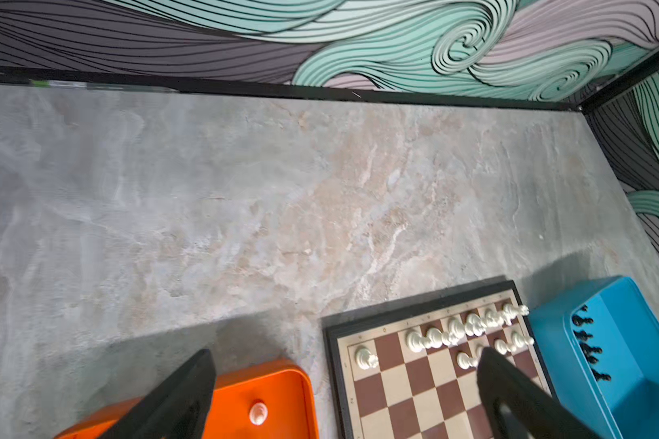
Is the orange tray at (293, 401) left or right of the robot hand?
Left.
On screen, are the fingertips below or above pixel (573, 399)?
Above.
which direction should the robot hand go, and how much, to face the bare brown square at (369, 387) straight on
1.0 inches to the right, then 7.9 inches down.
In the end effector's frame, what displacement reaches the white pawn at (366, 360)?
0.9 inches to the right, then 6.6 inches down, then 4.7 inches forward.
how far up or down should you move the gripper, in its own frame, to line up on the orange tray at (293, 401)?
7.8 inches down.
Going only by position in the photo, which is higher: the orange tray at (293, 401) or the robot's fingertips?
The robot's fingertips.
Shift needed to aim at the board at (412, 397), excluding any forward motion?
2.9 inches to the right, then 8.7 inches down.
